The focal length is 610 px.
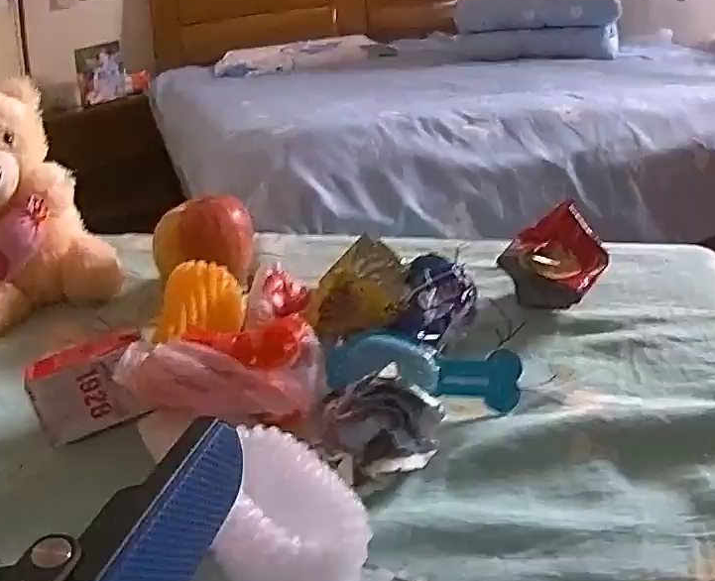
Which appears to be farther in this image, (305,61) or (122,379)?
(305,61)

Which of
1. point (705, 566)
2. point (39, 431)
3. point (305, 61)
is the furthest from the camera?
point (305, 61)

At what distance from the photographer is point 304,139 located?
729mm

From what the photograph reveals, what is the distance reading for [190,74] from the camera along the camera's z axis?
2.127 m

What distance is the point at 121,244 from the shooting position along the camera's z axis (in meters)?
0.665

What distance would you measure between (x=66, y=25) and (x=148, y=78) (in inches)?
17.81

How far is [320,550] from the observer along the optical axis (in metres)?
0.200

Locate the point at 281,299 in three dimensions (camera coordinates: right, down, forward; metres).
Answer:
(-0.046, 0.006, 0.365)

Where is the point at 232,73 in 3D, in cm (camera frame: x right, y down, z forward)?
(-47.5, -76.0, 208.4)

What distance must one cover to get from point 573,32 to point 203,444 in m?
1.888

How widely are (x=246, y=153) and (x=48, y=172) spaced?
303 mm

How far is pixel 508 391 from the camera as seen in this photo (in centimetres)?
32.7

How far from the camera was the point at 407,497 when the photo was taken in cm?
28.0

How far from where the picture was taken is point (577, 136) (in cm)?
76.6

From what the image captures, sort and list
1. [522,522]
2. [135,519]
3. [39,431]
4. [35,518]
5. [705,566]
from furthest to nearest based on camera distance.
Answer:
[39,431]
[35,518]
[522,522]
[705,566]
[135,519]

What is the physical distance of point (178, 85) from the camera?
6.023ft

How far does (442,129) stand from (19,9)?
222.4 cm

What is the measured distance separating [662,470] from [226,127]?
2.767 feet

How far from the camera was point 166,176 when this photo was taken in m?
2.216

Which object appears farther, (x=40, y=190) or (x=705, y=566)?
(x=40, y=190)

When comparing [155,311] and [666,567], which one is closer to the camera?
[666,567]

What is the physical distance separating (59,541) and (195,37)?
8.398 feet

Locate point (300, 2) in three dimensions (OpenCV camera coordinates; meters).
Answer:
(-0.287, -1.214, 2.419)
